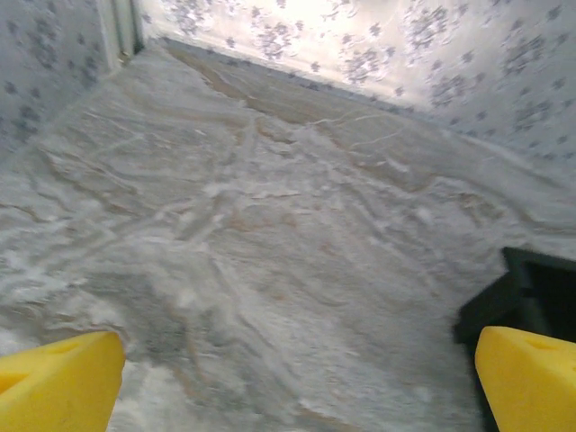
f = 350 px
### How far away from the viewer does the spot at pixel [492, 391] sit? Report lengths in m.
0.086 meters.

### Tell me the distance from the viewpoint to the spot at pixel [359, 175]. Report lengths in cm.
It's roughly 36.9 centimeters from the lens.

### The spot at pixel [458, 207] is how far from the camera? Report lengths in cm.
The spot at pixel [458, 207] sits about 36.8 centimeters away.

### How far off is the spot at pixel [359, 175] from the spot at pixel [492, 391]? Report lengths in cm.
The distance is about 29.7 centimeters.

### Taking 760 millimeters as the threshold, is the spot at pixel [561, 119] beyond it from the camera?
no

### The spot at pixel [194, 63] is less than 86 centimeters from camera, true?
yes

